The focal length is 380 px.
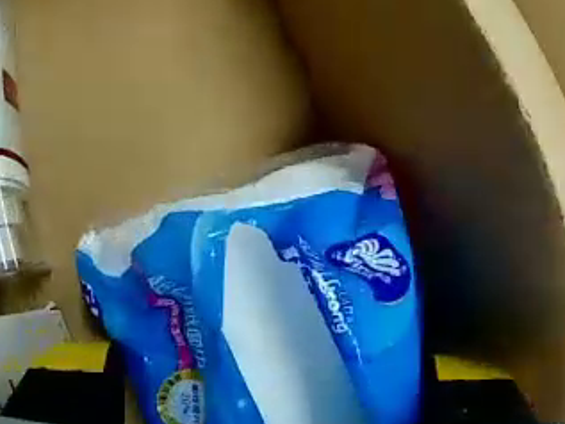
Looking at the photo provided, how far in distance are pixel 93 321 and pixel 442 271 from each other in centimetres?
11.6

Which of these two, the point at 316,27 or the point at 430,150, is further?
the point at 316,27

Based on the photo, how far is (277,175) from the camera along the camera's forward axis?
97 mm

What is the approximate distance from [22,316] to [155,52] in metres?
0.111

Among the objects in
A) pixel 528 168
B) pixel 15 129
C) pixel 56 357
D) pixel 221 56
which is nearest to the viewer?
pixel 528 168

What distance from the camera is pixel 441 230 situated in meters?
0.099

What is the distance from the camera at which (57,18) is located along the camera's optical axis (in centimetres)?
13.1

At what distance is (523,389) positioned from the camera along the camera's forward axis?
0.079m

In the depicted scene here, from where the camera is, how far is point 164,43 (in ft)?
0.455

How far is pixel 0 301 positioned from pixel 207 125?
107 millimetres

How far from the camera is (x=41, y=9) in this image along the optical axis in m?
0.130

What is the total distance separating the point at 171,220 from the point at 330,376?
0.163ft

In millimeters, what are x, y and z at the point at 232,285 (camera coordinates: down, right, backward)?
(15, -10, -76)

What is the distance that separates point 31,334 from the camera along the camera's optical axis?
0.089m

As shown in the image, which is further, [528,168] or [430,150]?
[430,150]

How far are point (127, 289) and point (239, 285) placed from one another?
0.112 feet

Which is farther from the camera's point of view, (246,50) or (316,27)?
(246,50)

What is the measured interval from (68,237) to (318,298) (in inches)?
3.76

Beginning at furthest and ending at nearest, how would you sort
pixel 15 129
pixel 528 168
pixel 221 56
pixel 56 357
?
pixel 221 56 > pixel 15 129 > pixel 56 357 > pixel 528 168

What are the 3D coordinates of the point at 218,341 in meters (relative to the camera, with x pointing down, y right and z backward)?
(0.027, -0.013, -0.074)

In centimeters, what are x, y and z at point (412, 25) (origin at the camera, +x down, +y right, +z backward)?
(-4.5, 3.3, -8.0)

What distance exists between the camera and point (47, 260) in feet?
0.386

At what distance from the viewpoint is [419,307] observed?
0.266 feet
